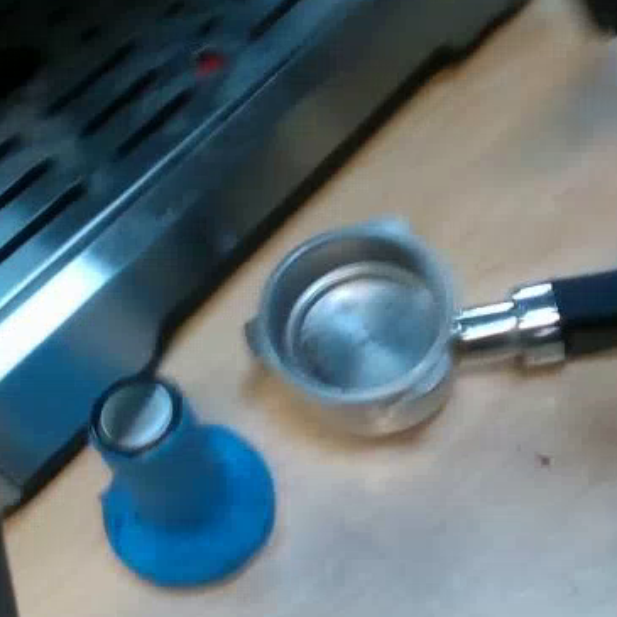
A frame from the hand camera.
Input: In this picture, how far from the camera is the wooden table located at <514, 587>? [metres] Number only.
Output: 0.296
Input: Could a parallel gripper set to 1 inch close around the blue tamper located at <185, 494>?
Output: no
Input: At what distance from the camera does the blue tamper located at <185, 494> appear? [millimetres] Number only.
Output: 274
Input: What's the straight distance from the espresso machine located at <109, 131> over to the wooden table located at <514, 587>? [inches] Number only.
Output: 7.4
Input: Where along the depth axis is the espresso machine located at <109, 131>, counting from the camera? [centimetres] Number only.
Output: 32.4
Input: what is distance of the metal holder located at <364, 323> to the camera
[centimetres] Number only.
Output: 32.2
